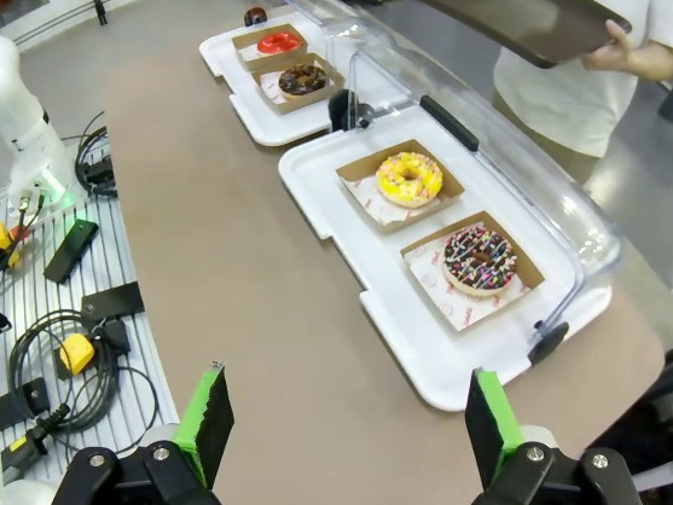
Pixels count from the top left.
Input: Estimate the camera's range to the yellow donut seen at 408,178. Measure in centimeters.
Output: 64 cm
Input: The table seen at 197,233 — depth in centimeters?
Output: 62 cm
Input: Which of these is closer to the viewer: the dark sprinkled donut seen at 480,259 or the spot at 279,9?
Output: the dark sprinkled donut seen at 480,259
Input: The spot at 523,184 and the spot at 141,353: which is further from the camera?
Output: the spot at 141,353
